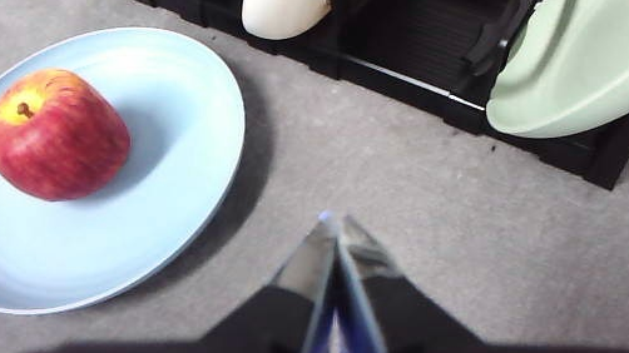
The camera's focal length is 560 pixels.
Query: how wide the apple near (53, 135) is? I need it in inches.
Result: 2.9 in
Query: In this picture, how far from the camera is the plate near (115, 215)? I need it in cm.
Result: 33.6 cm
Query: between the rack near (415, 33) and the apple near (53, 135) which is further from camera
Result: the rack
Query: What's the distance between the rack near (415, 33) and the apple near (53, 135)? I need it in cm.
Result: 23.4 cm
